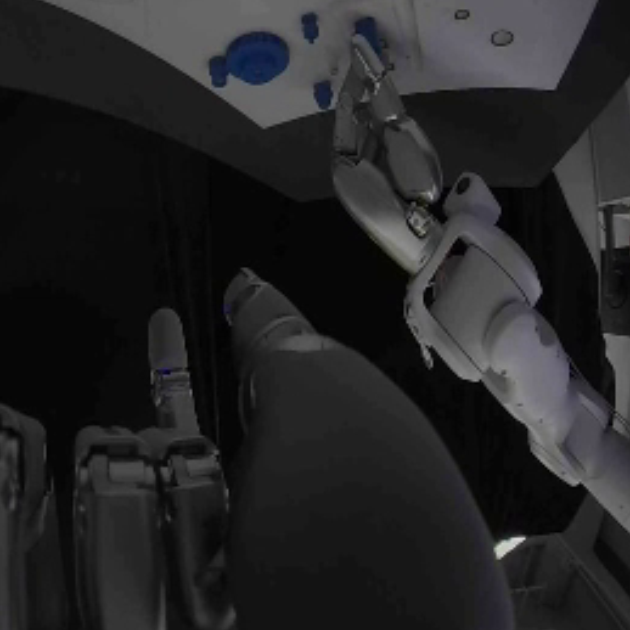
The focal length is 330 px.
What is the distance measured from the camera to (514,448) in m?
1.172

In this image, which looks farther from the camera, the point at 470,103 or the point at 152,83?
the point at 470,103

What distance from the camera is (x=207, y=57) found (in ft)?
0.955

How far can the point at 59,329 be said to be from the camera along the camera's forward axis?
0.611 m

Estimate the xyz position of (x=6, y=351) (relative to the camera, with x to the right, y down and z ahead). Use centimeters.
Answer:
(-69.7, 3.3, 52.4)

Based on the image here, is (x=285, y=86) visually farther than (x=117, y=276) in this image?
No

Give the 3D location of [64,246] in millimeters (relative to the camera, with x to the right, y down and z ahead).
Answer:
(-578, -158, 626)

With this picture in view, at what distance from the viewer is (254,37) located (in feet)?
0.887

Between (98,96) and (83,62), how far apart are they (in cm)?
6.5

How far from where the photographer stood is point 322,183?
0.761m

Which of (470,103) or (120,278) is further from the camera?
(120,278)

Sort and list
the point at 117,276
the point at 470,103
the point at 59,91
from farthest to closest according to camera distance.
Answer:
the point at 117,276 > the point at 470,103 > the point at 59,91

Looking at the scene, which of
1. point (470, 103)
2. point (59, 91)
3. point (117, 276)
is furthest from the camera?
point (117, 276)

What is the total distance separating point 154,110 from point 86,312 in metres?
0.501

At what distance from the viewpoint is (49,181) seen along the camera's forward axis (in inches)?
22.72

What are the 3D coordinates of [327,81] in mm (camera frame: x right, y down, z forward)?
(23, -220, 361)

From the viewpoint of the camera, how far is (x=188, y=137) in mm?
467

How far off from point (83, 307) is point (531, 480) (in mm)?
1678

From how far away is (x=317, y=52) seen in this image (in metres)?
0.309

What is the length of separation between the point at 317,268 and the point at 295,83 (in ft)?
2.391

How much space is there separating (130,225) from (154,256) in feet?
0.324

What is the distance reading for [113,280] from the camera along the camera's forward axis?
73.1cm

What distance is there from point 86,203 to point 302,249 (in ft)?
2.173
